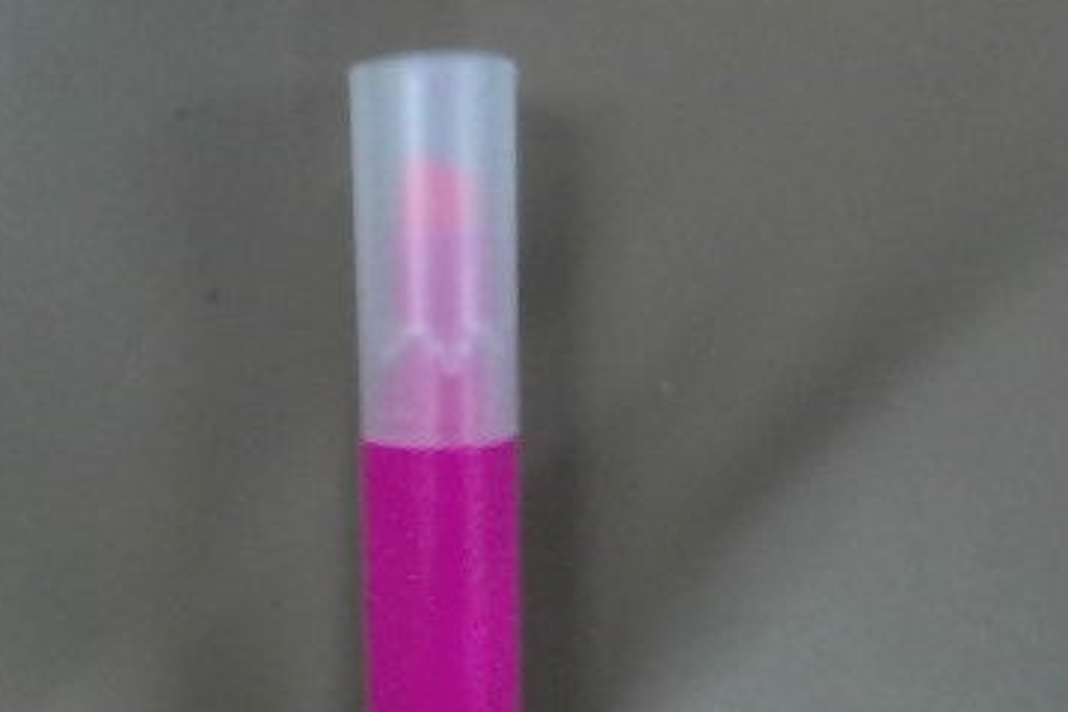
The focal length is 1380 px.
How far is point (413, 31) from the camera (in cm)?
14.1
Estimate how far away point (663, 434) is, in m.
0.150
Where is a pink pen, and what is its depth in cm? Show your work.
Position in the image: (431, 117)
Edge pixels: (365, 646), (516, 644)
Span in the image = √((516 − 365)² + (646 − 644)²) = 151 px
Real span ≈ 1.5 cm
Depth = focal length × real span / span in the image = 1380 × 1.5 / 151 = 13.7 cm
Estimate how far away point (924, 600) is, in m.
0.153
